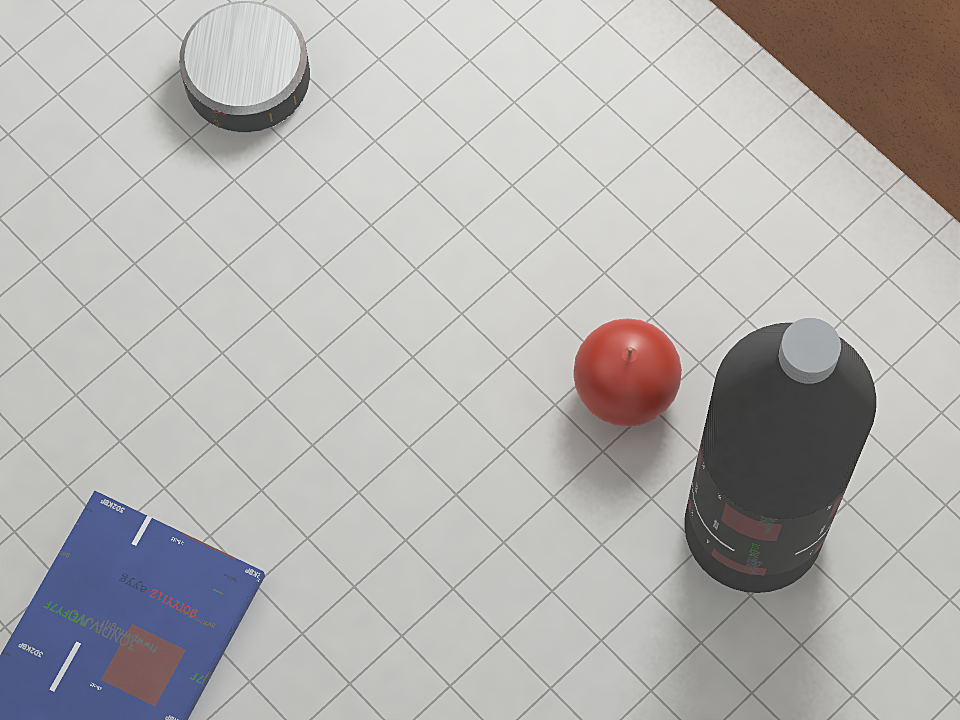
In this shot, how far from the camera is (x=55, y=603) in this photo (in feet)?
4.915

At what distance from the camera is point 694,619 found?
150.1 centimetres

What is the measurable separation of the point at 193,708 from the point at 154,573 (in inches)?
3.44

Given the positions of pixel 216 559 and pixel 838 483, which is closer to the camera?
pixel 838 483

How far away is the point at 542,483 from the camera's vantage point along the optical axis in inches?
60.40

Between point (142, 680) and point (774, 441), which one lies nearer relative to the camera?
point (774, 441)

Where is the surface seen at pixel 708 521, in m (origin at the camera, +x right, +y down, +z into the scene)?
(0.135, 0.095, 1.431)

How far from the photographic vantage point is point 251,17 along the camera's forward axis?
1.617 meters

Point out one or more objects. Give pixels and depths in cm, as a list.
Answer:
- can (245, 66): 160.3 cm

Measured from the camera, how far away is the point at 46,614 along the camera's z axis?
4.907ft

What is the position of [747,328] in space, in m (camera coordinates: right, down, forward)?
(0.173, -0.020, 1.570)

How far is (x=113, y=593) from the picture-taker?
4.921ft

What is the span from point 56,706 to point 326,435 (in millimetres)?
239

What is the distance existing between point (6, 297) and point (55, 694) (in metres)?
0.272

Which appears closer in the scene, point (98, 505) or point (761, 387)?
point (761, 387)

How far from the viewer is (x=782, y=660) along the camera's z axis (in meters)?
1.491

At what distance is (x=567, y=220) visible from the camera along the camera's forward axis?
1.599 meters

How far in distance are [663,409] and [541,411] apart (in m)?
0.084
